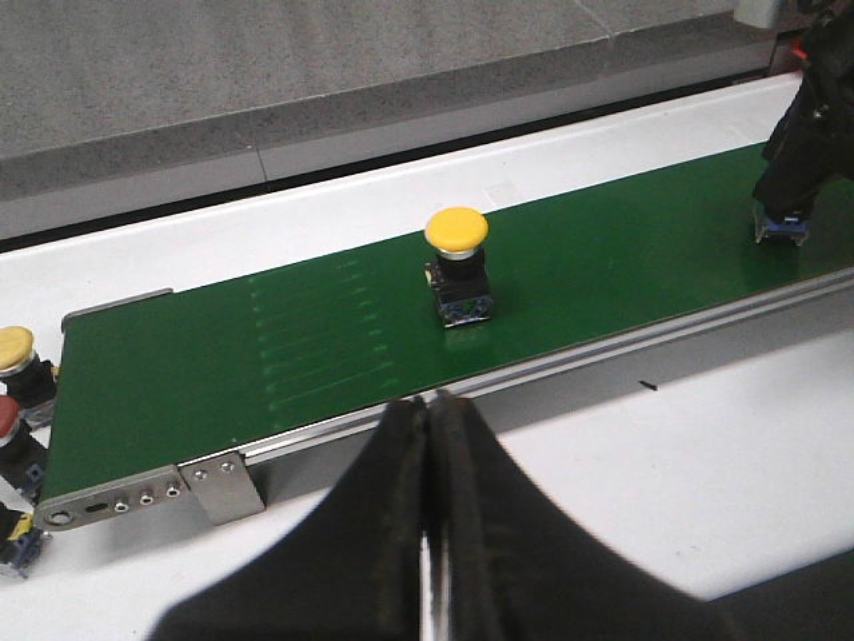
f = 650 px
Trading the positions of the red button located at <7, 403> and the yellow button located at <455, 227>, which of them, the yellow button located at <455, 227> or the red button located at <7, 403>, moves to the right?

The red button

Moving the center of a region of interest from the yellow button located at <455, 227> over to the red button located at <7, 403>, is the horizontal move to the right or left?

Left

